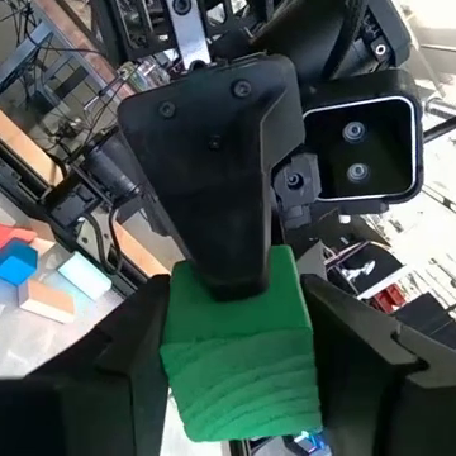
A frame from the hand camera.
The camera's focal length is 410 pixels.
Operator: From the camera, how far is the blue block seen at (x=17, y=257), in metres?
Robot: approximately 0.396 m
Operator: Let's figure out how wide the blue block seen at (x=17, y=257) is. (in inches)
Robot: approximately 1.6 in
